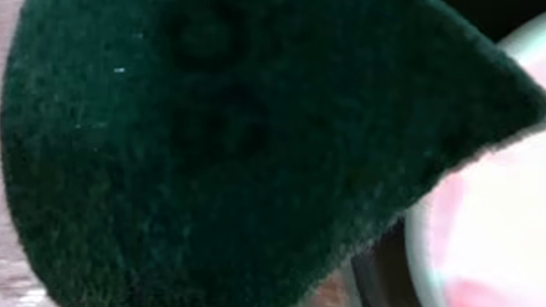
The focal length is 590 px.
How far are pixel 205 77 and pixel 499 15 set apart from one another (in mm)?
236

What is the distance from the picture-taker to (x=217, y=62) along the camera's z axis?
0.073 m

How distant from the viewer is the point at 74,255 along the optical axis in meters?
0.073

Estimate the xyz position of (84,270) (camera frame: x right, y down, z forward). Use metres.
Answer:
(-0.024, 0.015, 0.073)

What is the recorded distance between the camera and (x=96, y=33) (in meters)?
0.074

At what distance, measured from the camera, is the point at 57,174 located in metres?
0.074

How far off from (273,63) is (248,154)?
0.012 m

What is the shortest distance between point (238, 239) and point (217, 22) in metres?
0.027

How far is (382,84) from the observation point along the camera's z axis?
0.255ft

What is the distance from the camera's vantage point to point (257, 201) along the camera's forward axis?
73 millimetres

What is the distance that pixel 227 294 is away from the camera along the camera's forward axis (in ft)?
0.235

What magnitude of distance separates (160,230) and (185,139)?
0.46 inches

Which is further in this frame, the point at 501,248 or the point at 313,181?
the point at 501,248

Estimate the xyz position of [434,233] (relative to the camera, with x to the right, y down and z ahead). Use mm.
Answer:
(73, 38, 285)

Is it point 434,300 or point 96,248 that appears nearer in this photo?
point 96,248

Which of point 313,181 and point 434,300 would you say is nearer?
point 313,181

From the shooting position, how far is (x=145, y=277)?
71mm

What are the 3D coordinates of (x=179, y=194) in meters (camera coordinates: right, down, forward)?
(-0.012, 0.005, 0.072)

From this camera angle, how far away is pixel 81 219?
7.3cm

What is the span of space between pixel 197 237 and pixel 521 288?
260 mm
